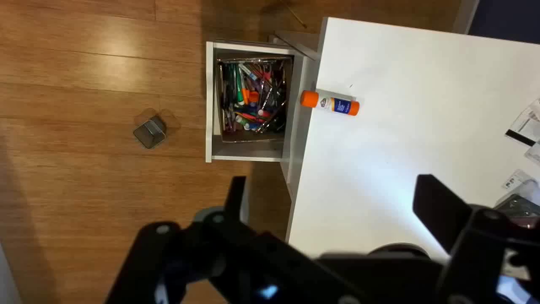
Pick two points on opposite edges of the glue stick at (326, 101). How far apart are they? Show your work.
Actual span ≈ 10.5 cm
Edges: (300, 97), (358, 108)
Span in pixels = √((358 − 300)² + (108 − 97)²) = 59 px
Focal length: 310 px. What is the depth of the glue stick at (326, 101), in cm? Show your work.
Depth = focal length × actual span ÷ span in pixels = 310 × 10.5 ÷ 59 = 55.2 cm
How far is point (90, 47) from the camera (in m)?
1.15
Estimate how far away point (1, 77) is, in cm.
115.0
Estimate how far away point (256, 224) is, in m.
1.61
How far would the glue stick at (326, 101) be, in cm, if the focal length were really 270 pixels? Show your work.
Depth = focal length × actual span ÷ span in pixels = 270 × 10.5 ÷ 59 = 48.1 cm
